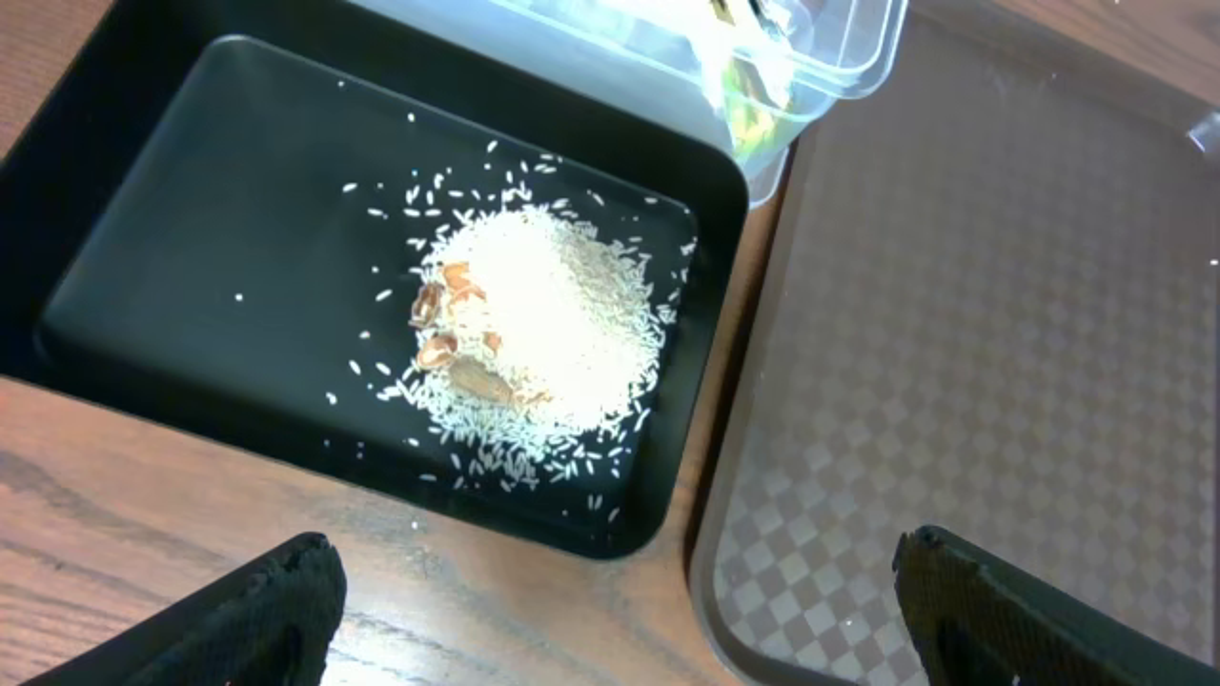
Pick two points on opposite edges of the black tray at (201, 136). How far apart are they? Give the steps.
Actual size ≈ 27.4 cm
Edges: (20, 139), (707, 357)
Size in pixels = √((707 − 20)² + (357 − 139)²) = 721 px
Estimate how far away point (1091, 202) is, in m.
0.369
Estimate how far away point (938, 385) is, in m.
0.319
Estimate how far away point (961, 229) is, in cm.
34.6
